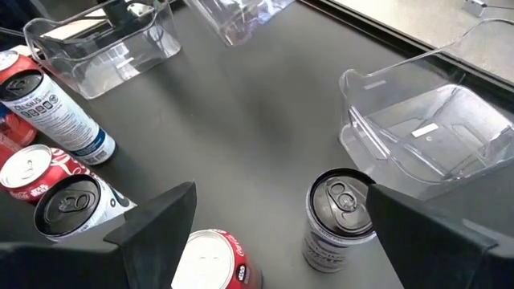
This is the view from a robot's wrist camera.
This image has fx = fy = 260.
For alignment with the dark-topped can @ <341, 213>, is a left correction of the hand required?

No.

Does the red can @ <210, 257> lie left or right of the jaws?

Left.

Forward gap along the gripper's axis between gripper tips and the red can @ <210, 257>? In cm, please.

6.9 cm.

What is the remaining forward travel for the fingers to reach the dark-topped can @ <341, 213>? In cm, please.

5.9 cm.

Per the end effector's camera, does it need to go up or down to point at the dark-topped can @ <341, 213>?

Down.

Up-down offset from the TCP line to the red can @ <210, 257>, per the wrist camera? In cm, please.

Down 10.3 cm.

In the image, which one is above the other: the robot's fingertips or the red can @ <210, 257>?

The robot's fingertips.

